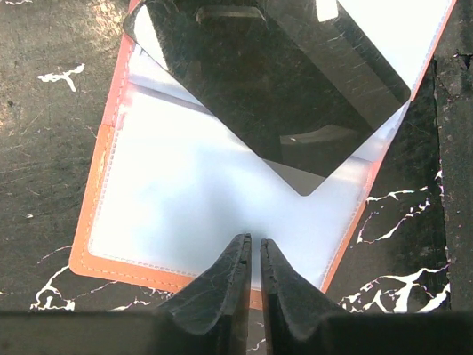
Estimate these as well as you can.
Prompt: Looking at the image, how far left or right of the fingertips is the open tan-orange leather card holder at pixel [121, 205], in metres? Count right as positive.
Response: -0.050

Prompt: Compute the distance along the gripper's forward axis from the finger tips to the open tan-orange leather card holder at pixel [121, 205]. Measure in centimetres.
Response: 1.0

